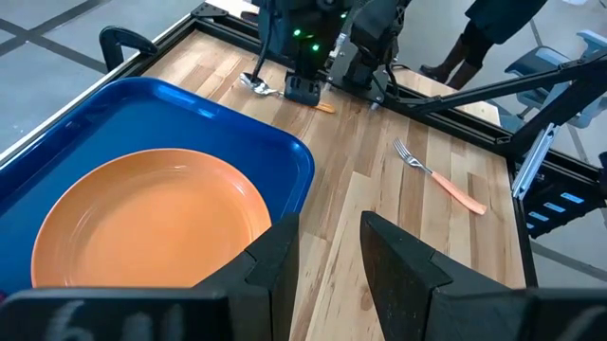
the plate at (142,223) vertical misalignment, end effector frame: 13.5 cm down.
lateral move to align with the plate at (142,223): 21.7 cm to the left.
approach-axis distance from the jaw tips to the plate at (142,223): 24.3 cm.
